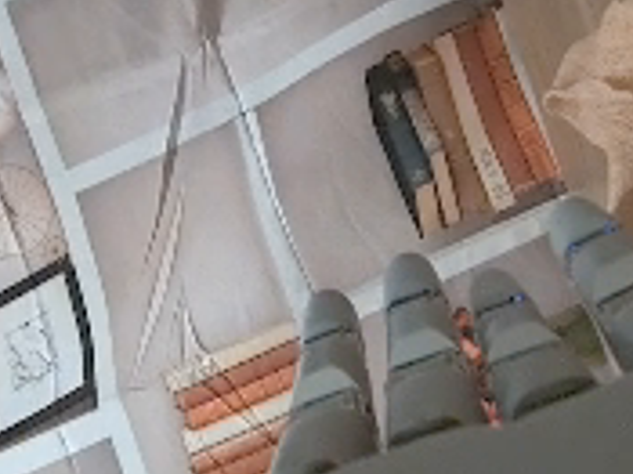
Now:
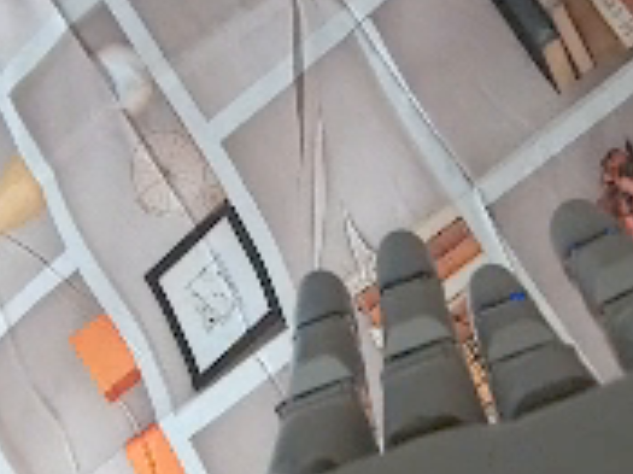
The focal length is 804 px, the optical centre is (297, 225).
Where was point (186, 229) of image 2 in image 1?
[18, 275]
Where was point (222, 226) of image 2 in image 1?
[57, 282]
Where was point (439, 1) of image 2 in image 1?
[324, 114]
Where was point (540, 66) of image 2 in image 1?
[409, 206]
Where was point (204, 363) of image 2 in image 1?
[3, 424]
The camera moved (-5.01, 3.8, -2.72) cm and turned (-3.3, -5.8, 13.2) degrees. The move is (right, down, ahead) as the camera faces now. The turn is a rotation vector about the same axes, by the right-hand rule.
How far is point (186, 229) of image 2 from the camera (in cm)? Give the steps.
Same point in image 1: (18, 275)
Lens distortion: small
Corrected for the turn = (18, 275) rotated by (3.3, 5.8, -13.2) degrees = (119, 279)
Disparity in x = 119 − 186 = -67 px
Pixels from centre = 119 − 297 = -178 px
Depth = (focal length × move right − pixels from centre × move ahead) / disparity = (804 × (-5.01) − (-178) × (-2.72)) / (-67) = (-4028.04 − 484.16) / (-67) = -4512.2 / (-67) = 67.3 cm
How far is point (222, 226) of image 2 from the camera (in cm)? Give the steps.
Same point in image 1: (57, 282)
Lens distortion: small
Corrected for the turn = (57, 282) rotated by (3.3, 5.8, -13.2) degrees = (157, 278)
Disparity in x = 157 − 222 = -65 px
Pixels from centre = 157 − 297 = -140 px
Depth = (focal length × move right − pixels from centre × move ahead) / disparity = (804 × (-5.01) − (-140) × (-2.72)) / (-65) = (-4028.04 − 380.8) / (-65) = -4408.84 / (-65) = 67.8 cm
